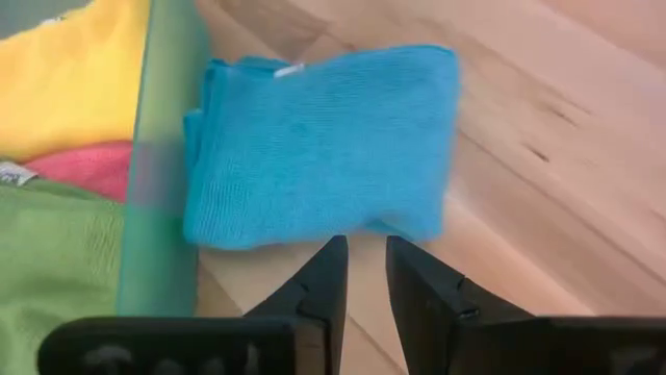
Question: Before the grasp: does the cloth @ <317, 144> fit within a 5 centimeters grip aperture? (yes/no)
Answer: No

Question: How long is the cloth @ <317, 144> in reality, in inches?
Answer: Approximately 5 inches

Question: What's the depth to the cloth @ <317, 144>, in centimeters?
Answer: Approximately 17 centimeters

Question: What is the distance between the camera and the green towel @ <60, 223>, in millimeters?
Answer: Approximately 164 millimeters

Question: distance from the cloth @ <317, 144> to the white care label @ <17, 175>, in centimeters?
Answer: Approximately 17 centimeters

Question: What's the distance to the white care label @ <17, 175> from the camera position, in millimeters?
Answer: Approximately 185 millimeters

